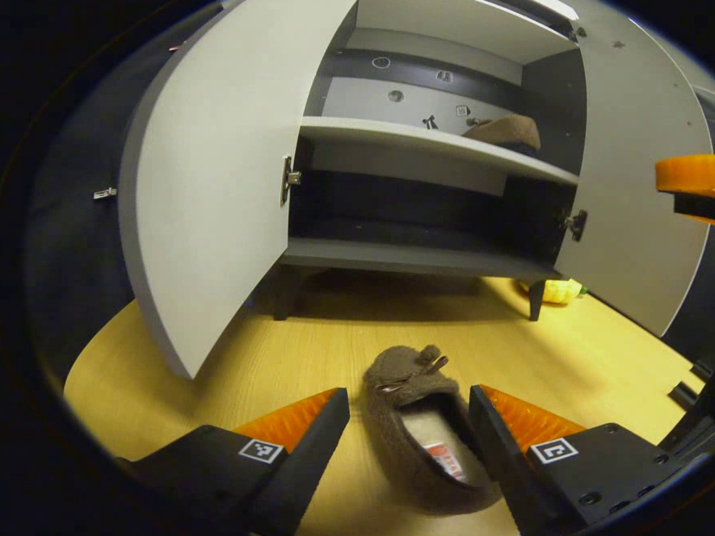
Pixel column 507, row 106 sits 47.0 centimetres from the camera.
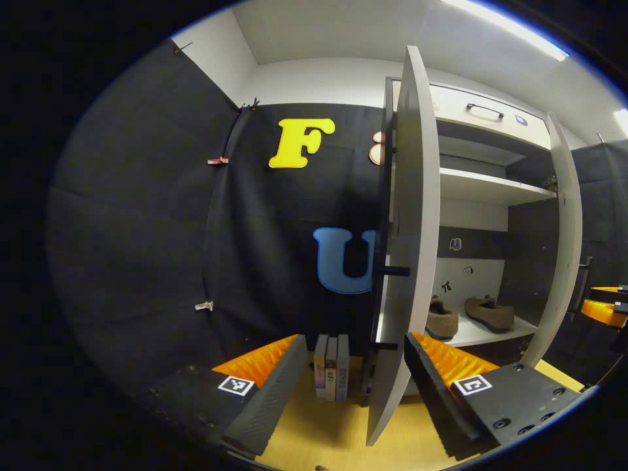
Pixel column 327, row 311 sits 94.0 centimetres from the camera.
